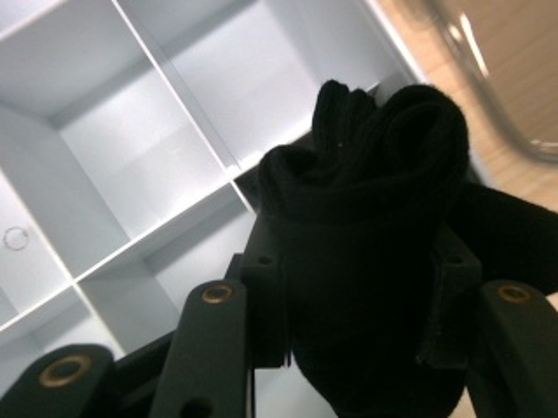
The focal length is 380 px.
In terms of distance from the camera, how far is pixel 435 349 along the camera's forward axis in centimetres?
7.4

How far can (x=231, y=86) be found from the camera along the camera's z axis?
0.181 meters

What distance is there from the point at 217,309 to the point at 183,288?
124 millimetres

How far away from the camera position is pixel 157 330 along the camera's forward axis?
162mm

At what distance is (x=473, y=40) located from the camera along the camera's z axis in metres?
0.176

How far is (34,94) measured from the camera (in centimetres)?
15.9

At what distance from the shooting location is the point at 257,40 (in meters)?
0.180

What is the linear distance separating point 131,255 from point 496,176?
0.554ft

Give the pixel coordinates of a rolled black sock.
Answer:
(367,227)

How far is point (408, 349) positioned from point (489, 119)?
0.468 feet

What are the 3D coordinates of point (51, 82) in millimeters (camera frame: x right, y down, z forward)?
(-91, -51, 158)

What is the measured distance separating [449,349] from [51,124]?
7.27 inches

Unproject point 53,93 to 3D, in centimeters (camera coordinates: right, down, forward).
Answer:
(-9.4, -4.8, 16.5)

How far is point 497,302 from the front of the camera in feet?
0.210

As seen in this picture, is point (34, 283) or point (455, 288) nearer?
point (455, 288)

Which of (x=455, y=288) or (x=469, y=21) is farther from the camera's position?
(x=469, y=21)

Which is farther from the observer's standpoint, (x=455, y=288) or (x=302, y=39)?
(x=302, y=39)

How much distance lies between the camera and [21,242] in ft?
0.609
